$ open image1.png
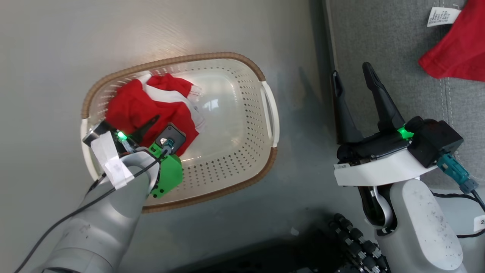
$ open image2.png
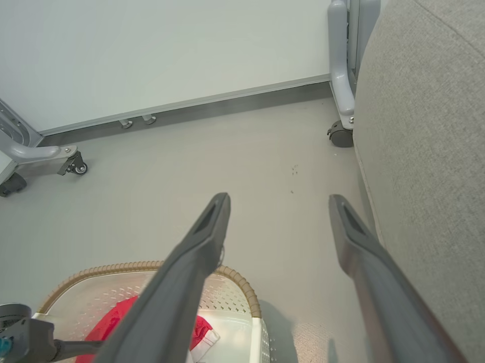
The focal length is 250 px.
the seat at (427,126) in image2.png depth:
16.7 cm
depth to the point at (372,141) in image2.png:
27.8 cm
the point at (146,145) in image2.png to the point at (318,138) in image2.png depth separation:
19.1 cm
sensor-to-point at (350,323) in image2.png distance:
34.2 cm
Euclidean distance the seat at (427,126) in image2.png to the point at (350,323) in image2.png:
30.4 cm
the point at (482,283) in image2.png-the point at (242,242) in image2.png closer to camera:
the point at (482,283) in image2.png
